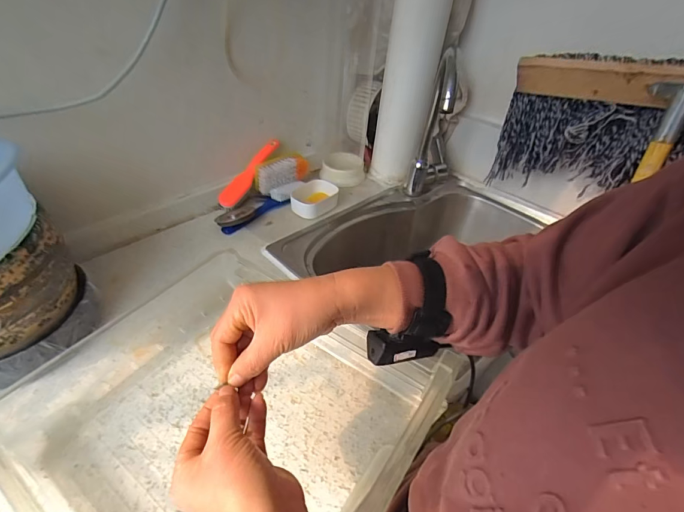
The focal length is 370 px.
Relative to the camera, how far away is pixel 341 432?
441mm

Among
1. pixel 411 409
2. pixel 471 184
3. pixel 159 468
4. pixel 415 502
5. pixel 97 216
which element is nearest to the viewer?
pixel 415 502

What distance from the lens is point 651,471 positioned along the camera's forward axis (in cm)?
16.5

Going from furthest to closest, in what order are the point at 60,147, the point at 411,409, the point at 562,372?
1. the point at 60,147
2. the point at 411,409
3. the point at 562,372

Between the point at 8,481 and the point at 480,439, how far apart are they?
408mm

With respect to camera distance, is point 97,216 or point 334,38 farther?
point 334,38

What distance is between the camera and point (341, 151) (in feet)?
3.04

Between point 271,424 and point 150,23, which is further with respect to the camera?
point 150,23

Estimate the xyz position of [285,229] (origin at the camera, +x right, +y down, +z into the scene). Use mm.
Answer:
(-117, -52, 750)

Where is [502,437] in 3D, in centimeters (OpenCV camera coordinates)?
(9.9, 11.4, 23.2)

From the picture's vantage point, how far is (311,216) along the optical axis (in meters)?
0.77

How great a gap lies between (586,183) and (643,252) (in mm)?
571

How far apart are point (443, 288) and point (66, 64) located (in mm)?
582

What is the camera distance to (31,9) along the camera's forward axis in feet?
1.48

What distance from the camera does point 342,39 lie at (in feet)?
2.50

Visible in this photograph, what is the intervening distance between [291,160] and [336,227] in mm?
181

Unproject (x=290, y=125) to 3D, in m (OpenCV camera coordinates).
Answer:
(-0.118, -0.286, 0.826)

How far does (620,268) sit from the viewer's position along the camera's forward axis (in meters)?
0.24

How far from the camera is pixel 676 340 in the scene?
0.17m

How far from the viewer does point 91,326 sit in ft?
1.64

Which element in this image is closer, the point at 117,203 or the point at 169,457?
the point at 169,457

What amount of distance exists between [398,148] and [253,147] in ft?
1.07

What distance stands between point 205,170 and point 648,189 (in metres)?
0.68
